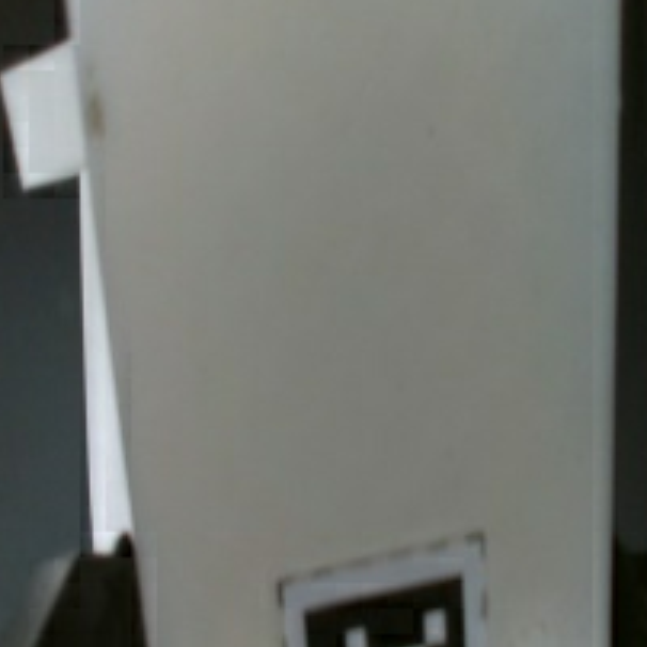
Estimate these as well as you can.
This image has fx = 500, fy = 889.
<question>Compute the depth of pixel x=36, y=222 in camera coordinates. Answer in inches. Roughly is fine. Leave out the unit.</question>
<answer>9</answer>
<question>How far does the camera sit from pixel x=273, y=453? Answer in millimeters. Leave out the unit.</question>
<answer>63</answer>
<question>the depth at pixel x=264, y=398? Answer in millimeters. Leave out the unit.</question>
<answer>62</answer>
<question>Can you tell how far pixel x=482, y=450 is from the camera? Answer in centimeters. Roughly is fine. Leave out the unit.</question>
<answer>6</answer>
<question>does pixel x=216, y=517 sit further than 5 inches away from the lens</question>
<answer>No</answer>
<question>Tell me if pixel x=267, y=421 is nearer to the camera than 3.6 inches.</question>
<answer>Yes</answer>
